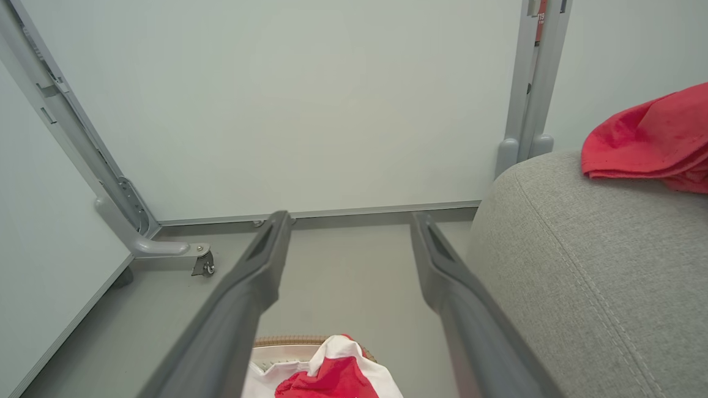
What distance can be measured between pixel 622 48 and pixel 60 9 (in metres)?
1.111

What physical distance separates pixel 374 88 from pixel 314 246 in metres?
0.444

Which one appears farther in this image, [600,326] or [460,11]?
[460,11]

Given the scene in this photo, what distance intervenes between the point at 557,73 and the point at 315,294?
68.8 cm

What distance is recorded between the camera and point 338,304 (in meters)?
0.666

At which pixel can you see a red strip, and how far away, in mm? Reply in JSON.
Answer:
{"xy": [540, 11], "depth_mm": 551}

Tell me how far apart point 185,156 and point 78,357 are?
0.548 metres

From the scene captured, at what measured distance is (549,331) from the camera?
25.3cm

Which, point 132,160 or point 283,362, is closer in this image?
point 283,362

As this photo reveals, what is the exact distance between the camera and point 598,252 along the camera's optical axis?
25.5 cm

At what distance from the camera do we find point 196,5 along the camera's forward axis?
1.883 ft

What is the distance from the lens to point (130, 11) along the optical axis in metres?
0.581

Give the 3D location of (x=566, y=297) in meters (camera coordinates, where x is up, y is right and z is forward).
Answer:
(-0.083, 0.180, 0.251)

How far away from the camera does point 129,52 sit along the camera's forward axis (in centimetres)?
62.7

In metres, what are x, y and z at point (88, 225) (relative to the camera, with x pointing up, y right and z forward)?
(-0.063, -0.640, 0.672)

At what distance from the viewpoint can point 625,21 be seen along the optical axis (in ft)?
1.781

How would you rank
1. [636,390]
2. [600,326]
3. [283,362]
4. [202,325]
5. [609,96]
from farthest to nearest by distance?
[609,96], [283,362], [600,326], [636,390], [202,325]

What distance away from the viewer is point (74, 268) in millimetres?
627

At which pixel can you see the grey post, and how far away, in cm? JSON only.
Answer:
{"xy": [525, 87], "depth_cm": 62.2}
